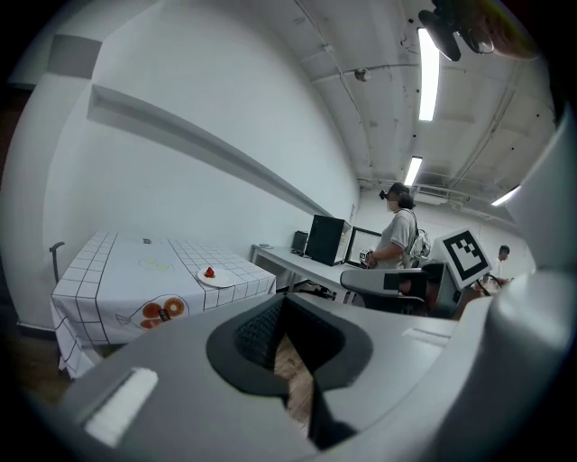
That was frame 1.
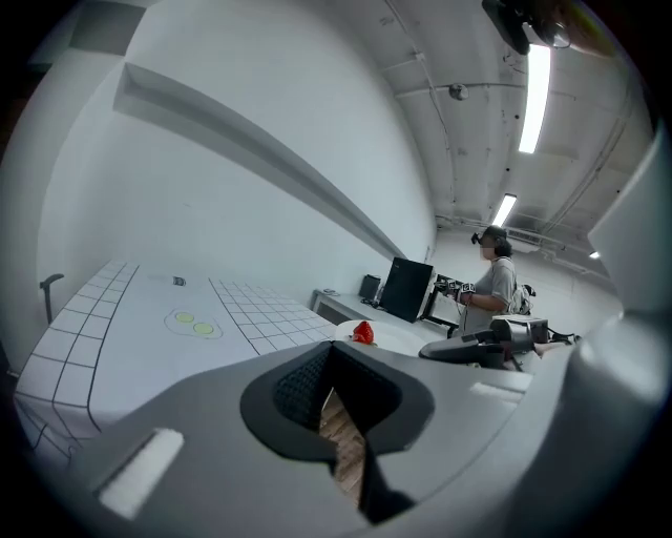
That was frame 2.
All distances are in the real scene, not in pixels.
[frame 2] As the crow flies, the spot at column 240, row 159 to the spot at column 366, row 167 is 0.90 metres.
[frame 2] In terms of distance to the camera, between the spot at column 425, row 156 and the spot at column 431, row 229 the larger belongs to the spot at column 431, row 229.
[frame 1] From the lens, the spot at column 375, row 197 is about 3.93 metres away.
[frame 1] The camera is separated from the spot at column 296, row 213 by 1.79 metres.
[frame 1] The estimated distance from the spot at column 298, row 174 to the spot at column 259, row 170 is 0.49 metres.
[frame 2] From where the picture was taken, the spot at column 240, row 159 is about 0.59 metres away.
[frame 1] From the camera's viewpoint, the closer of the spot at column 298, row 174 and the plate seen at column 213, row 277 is the plate seen at column 213, row 277.
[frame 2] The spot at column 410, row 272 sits 1.19 metres from the camera.
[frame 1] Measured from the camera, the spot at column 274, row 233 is 1.54 metres away.
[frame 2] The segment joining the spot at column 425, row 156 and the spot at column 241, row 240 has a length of 2.73 metres.
